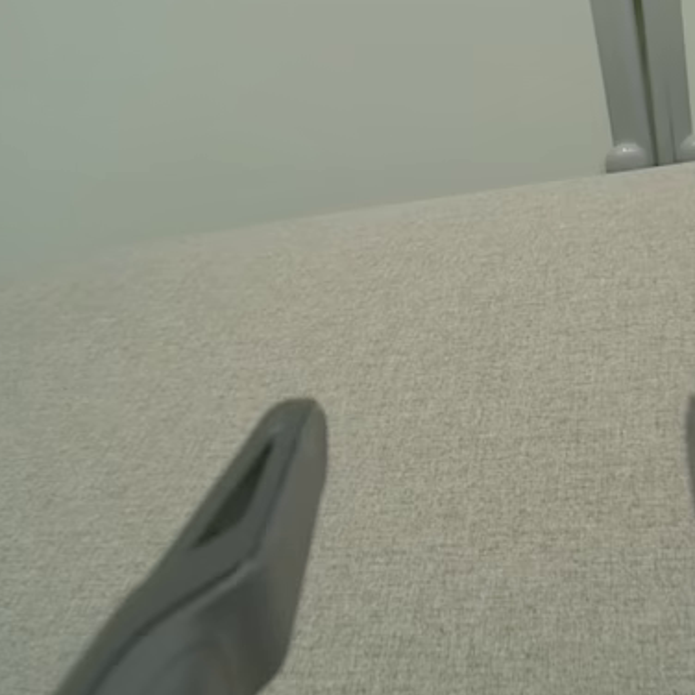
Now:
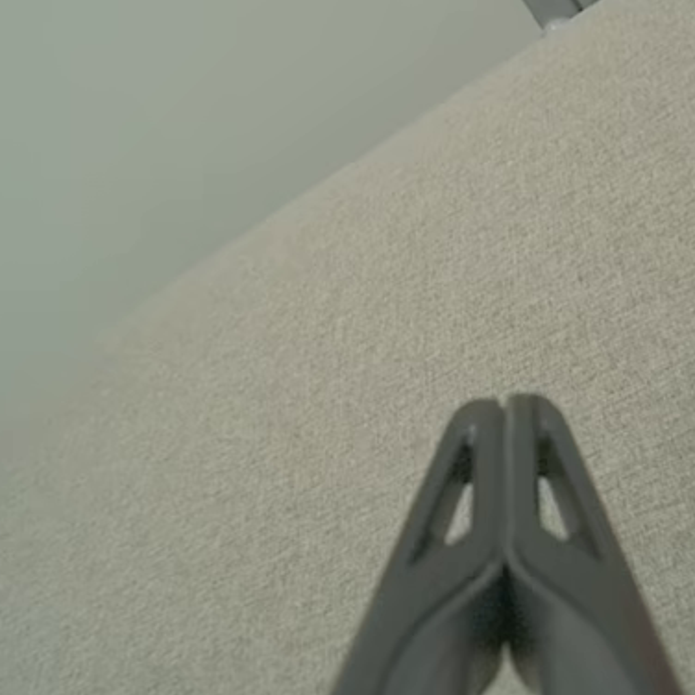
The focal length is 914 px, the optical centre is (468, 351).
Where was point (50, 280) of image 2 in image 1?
[43, 172]
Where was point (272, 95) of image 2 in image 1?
[341, 97]
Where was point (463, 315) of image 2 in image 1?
[525, 408]
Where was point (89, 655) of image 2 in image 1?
[26, 588]
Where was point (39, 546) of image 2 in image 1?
out of view
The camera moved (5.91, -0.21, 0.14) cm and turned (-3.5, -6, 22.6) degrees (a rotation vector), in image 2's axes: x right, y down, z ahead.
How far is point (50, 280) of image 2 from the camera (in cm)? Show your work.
In image 1: (43, 172)
Lens distortion: small
Without the rotation = (43, 172) rotated by (3.5, 6, -22.6) degrees = (105, 278)
Disparity in x = 105 - 50 = 55 px
Pixels from centre = 105 - 468 = -363 px
Depth = (focal length * move right - pixels from centre * move ahead) / disparity = (914 * 5.91 - (-363) * 0.14) / 55 = (5401.74 - (-50.82)) / 55 = 5452.56 / 55 = 99.1 cm
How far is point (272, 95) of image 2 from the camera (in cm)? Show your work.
In image 1: (341, 97)
Lens distortion: small
Without the rotation = (341, 97) rotated by (3.5, 6, -22.6) degrees = (335, 92)
Disparity in x = 335 - 272 = 63 px
Pixels from centre = 335 - 468 = -133 px
Depth = (focal length * move right - pixels from centre * move ahead) / disparity = (914 * 5.91 - (-133) * 0.14) / 63 = (5401.74 - (-18.62)) / 63 = 5420.36 / 63 = 86.0 cm
